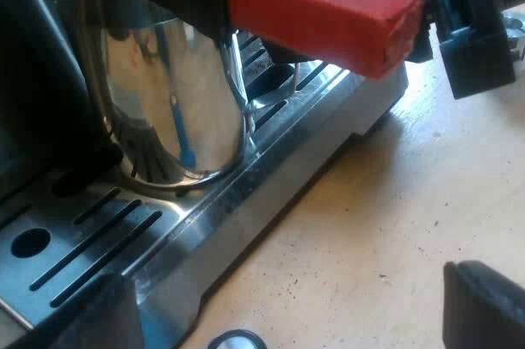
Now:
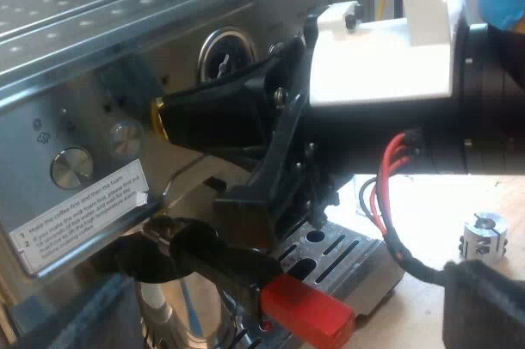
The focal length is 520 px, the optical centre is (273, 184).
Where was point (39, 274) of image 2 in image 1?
out of view
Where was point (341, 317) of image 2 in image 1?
out of view
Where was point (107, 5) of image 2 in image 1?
out of view
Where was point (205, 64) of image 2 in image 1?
out of view
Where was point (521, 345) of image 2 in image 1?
on the gripper
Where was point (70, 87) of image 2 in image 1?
out of view
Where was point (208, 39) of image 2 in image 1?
out of view
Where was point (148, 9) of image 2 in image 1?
out of view
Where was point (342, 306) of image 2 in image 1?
out of view
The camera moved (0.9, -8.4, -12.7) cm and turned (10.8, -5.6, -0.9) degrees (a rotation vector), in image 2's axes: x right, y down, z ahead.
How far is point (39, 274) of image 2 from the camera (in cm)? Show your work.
In image 1: out of view, so can't triangulate
Estimated depth ≈ 24.2 cm
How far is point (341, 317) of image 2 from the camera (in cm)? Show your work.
In image 1: out of view, so can't triangulate
Estimated depth ≈ 25.0 cm
